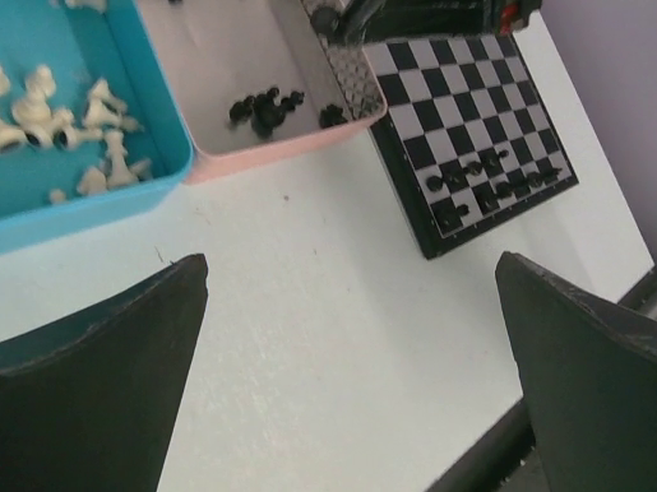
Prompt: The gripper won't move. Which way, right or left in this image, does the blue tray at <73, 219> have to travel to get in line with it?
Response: Right

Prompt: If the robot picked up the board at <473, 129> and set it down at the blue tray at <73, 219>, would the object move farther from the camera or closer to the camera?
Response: Closer

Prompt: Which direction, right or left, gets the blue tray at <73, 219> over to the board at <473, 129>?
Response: Right

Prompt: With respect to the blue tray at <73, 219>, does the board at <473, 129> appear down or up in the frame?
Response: Up

